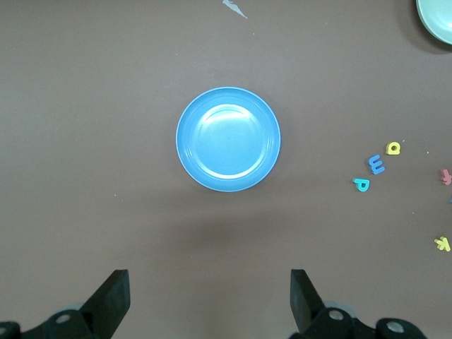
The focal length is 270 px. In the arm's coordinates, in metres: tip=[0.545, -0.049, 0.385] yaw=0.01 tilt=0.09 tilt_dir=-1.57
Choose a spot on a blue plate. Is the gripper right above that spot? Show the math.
Blue plate: pixel (227, 139)
Going straight down, the gripper lands at: (223, 169)
Offset right in the picture ≈ 0.010 m
Offset up in the picture ≈ 0.058 m
Picture right, in the arm's axes = (cos(yaw), sin(yaw)) = (cos(0.01), sin(0.01)) = (1.000, 0.010)
Picture up, in the arm's axes = (-sin(yaw), cos(yaw)) = (-0.010, 1.000)
Move = offset right · picture right + offset up · picture up = 0.010 · (1.000, 0.010) + 0.058 · (-0.010, 1.000) = (0.009, 0.058) m
Target = tip + move = (0.545, -0.049) + (0.009, 0.058) = (0.554, 0.009) m
Length of the move = √(0.009² + 0.058²) = 0.059 m
Lined up (within 0.02 m)? 0.059 ≥ 0.02, so no
